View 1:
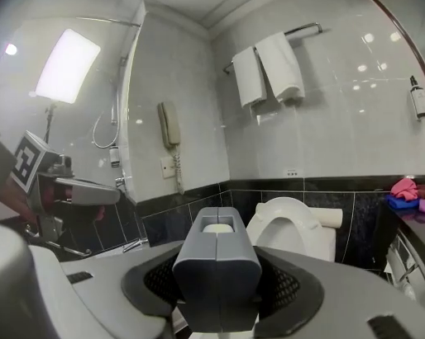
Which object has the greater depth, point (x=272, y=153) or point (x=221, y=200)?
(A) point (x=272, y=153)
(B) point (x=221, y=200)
B
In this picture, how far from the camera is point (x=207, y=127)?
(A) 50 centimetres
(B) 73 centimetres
B
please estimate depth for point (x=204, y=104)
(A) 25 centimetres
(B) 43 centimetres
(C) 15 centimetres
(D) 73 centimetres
D
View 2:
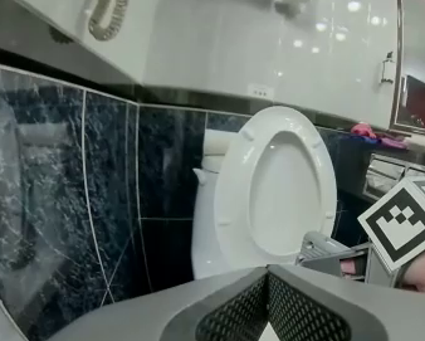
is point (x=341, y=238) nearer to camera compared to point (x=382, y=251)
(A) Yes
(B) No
B
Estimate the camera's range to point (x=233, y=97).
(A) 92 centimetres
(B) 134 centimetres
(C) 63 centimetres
C
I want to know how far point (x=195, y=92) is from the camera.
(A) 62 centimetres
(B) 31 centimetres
A
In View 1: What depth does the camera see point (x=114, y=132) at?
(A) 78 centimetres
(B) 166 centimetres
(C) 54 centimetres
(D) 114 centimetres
A
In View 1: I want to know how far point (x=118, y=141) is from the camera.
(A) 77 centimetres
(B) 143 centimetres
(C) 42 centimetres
A
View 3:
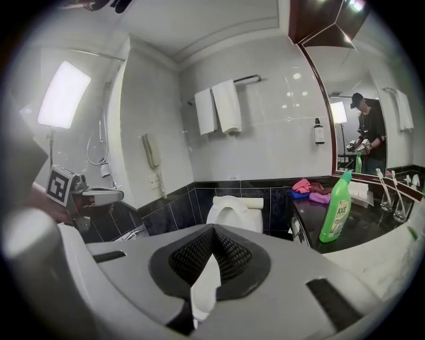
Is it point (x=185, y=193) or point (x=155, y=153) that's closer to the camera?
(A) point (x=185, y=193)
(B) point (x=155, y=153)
B
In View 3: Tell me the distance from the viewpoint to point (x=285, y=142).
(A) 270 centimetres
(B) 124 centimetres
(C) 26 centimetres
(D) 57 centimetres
D
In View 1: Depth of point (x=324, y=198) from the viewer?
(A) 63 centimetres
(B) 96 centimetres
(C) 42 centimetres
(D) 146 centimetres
C
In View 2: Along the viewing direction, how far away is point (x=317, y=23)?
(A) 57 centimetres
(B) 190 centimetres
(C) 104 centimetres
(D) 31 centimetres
A
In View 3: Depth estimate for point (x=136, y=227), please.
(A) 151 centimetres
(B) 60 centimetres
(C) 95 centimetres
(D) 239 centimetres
B
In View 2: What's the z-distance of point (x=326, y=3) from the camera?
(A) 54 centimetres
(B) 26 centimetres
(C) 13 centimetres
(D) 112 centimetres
A
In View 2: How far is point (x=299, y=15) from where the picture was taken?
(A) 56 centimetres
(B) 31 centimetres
A
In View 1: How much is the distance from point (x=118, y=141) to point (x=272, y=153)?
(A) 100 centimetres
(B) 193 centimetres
A
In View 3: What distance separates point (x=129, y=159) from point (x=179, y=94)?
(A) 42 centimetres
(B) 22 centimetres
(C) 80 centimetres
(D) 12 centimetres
C
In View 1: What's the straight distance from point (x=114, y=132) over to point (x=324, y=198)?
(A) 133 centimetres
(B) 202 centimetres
A
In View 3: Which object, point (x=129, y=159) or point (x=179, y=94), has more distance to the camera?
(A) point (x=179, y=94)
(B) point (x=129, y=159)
A
